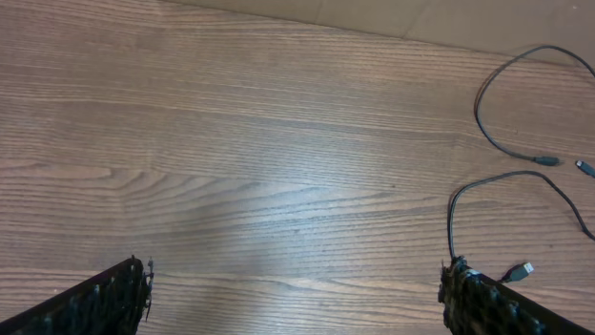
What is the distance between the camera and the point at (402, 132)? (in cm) about 46.4 centimetres
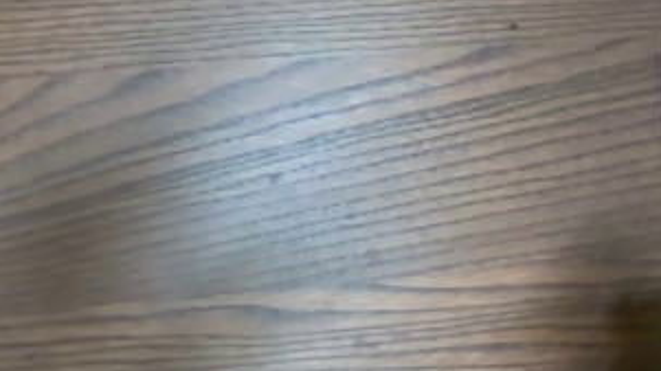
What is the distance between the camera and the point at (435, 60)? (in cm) about 38.9 centimetres
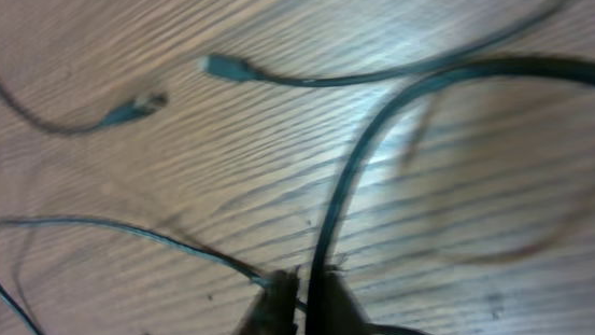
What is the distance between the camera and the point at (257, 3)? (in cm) about 18.0 centimetres
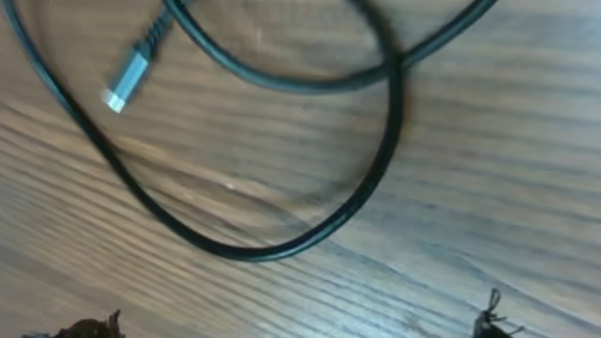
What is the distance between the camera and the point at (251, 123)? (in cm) about 20.4 centimetres
